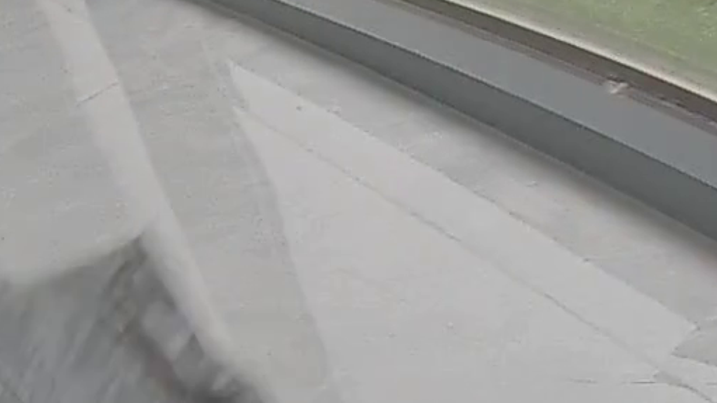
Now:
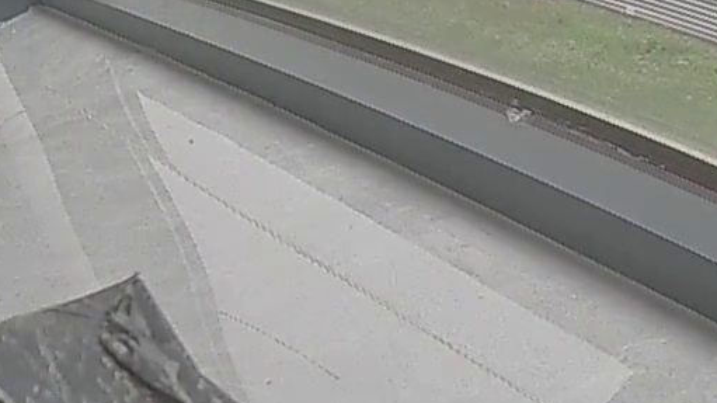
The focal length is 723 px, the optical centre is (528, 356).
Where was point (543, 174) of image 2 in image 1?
[641, 145]
